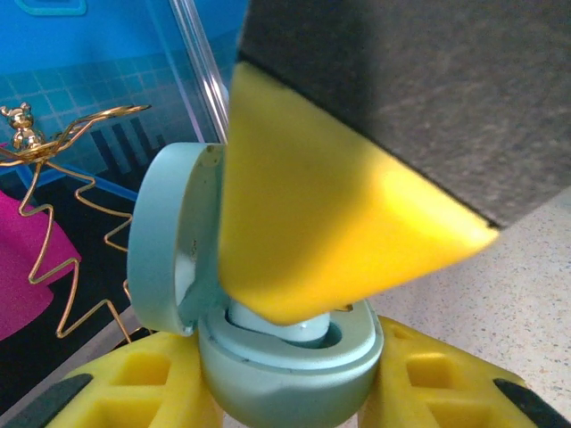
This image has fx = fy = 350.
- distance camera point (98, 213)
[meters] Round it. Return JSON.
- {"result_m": 0.58}
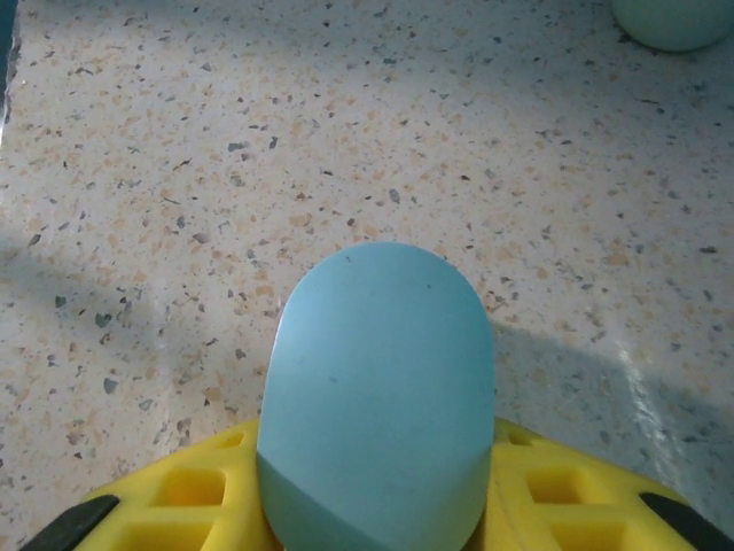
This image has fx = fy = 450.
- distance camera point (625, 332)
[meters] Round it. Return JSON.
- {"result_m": 0.11}
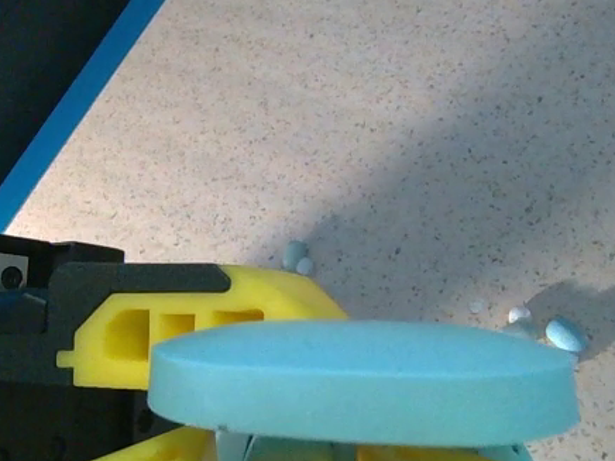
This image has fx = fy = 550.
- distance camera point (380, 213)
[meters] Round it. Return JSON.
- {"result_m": 0.39}
